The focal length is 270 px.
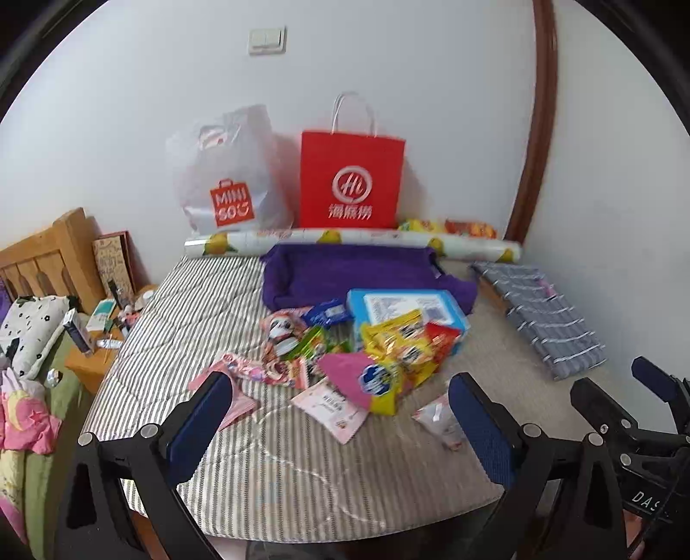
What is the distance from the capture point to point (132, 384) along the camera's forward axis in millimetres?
262

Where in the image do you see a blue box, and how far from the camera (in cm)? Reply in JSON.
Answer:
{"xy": [410, 308], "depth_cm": 35.0}

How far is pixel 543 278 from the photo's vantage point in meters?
0.532

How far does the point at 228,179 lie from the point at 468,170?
0.640 metres

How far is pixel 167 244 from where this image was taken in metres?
0.677

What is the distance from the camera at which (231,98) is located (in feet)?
1.509

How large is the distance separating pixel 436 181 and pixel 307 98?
0.413m

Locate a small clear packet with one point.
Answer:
[440, 420]

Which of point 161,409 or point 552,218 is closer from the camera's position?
point 161,409

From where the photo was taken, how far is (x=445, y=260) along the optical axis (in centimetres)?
62.0

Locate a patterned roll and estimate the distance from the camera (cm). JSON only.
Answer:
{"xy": [345, 239], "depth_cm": 55.9}

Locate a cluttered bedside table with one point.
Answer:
(99, 332)

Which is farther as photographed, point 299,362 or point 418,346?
point 299,362

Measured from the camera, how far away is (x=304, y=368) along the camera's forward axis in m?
0.303

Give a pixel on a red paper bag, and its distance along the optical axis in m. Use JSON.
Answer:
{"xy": [352, 181], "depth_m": 0.539}

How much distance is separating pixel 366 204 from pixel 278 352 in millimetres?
409

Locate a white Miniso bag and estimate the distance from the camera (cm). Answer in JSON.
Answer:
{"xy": [229, 177], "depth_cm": 46.8}

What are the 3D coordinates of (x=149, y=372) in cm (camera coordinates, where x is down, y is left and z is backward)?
(10.0, 26.0, -28.3)

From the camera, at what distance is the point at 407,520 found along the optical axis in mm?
177

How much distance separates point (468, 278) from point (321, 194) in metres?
0.389

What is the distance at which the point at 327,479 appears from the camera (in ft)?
0.698

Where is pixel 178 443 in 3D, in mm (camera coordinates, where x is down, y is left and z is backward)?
(44, 49, -61)

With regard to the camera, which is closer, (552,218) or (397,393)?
(397,393)
